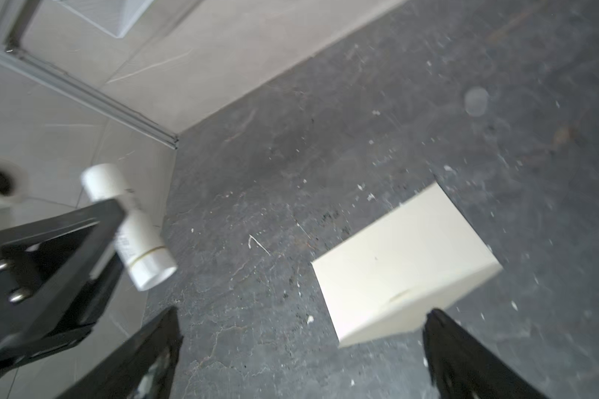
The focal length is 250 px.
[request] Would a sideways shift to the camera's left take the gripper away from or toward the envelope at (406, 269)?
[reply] Away from
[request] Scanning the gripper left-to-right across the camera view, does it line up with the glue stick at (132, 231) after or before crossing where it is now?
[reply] Before
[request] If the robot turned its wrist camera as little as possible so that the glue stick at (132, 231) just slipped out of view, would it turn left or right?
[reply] Right
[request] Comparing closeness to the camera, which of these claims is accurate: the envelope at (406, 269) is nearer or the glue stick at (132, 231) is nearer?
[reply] The glue stick is nearer
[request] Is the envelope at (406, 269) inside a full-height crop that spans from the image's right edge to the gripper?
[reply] Yes
